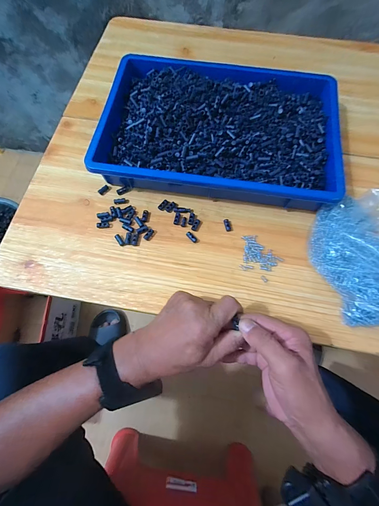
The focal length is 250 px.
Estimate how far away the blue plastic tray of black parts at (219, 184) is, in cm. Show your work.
Edges: (90, 142), (345, 173)
True span ≈ 42.6 cm
Apparent span = √((345 - 90)² + (173 - 142)²) = 257 px
Distance = focal length · true span / apparent span = 250 · 42.6 / 257 = 41.4 cm
